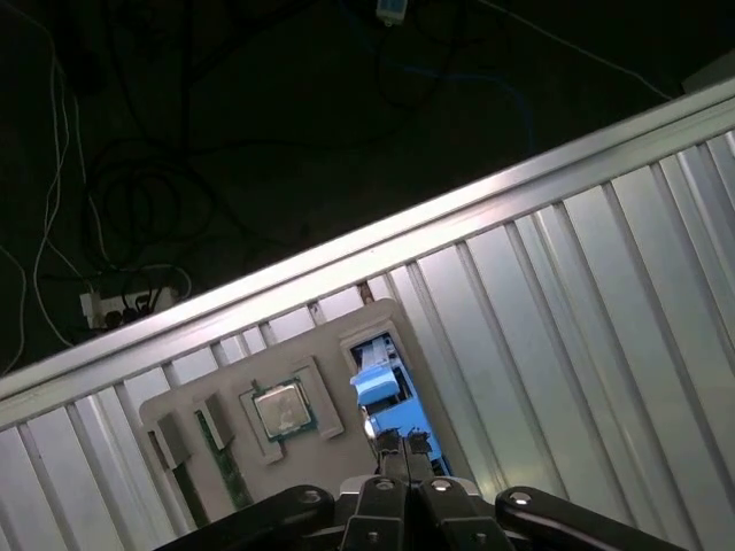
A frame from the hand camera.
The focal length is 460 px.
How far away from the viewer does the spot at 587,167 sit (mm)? Looks like 338 mm.
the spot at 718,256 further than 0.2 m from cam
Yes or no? Yes.
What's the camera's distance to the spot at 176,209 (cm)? I'd say 116.3 cm.
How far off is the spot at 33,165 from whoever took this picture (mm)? About 1167 mm from the camera.
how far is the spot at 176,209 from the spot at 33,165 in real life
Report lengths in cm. It comes to 39.3 cm.
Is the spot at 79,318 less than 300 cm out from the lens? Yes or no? Yes.
